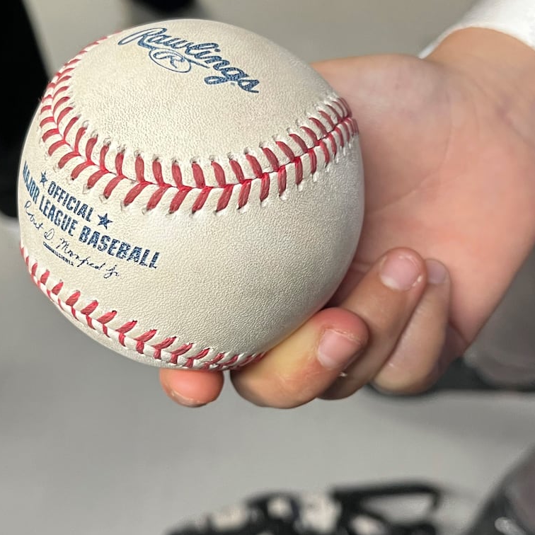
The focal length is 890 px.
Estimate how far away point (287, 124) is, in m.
0.190
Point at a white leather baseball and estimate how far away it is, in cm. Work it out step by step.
Position in the image: (190, 192)
Opposite edges: (187, 20), (194, 366)
Span in the image = sqrt((194 - 187)^2 + (366 - 20)^2) = 346 px
Real span ≈ 7.4 cm
Distance from the camera = focal length * real span / span in the image = 890 * 7.4 / 346 = 19.0 cm
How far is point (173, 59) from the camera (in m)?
0.195
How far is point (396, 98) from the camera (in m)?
0.230
